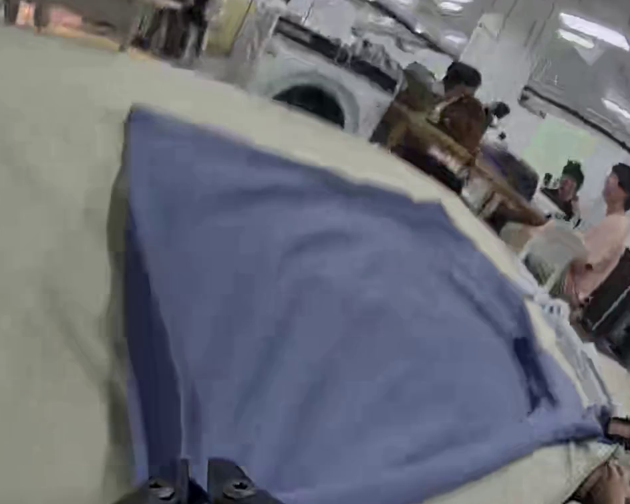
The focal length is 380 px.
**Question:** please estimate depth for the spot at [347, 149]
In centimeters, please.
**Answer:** That's 95.8 cm.

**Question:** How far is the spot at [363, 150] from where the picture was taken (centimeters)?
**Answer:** 109.7 cm or so.

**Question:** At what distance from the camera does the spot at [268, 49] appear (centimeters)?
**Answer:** The camera is 129.8 cm from the spot at [268, 49].

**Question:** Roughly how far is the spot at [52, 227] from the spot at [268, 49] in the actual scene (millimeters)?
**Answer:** About 1326 mm, straight-line.

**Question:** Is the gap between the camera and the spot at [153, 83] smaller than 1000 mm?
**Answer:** yes

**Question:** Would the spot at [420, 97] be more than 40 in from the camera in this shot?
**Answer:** yes

